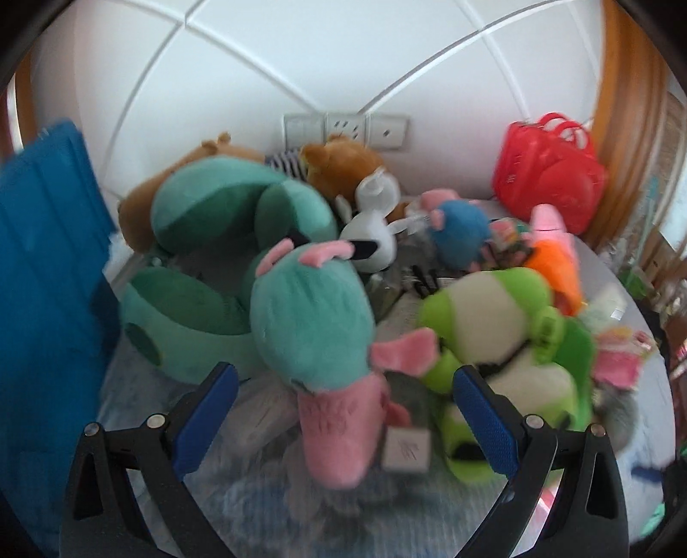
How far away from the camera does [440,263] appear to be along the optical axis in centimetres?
36.2

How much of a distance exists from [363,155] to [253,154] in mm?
186

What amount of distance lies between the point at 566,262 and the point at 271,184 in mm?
400

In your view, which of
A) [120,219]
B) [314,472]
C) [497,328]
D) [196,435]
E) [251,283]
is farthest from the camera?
[120,219]

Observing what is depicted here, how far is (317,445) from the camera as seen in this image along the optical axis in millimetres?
167

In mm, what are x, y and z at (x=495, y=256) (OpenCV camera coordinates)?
(208, -47, 313)

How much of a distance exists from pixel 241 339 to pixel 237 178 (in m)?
0.182

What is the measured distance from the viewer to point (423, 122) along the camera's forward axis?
467mm

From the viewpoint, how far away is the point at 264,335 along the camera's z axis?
0.160 metres

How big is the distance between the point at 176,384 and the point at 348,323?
0.236 meters

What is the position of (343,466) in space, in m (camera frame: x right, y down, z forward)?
(0.001, 0.125, 0.157)

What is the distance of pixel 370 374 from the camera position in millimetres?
198

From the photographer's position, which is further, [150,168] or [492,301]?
[150,168]

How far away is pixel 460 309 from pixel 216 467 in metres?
0.290

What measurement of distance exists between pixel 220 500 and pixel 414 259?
1.301ft

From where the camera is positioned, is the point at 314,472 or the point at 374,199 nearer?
the point at 314,472

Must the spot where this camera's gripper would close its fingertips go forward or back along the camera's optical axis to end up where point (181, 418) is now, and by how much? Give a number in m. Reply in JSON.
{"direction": "back", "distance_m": 0.063}

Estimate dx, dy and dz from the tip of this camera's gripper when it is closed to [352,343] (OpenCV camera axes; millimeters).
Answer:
(8, 2, 49)

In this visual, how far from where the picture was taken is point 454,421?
18.8 centimetres

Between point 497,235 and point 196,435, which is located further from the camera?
point 497,235

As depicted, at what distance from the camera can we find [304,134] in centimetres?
45.5

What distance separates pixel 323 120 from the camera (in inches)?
17.39

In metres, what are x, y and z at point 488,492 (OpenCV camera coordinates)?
(0.155, 0.213, 0.183)

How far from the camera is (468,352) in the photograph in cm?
21.6

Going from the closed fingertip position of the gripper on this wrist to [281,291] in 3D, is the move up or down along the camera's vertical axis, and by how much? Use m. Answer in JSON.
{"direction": "up", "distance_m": 0.034}

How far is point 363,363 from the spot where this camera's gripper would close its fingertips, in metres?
0.064

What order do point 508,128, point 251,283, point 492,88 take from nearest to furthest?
point 251,283, point 492,88, point 508,128
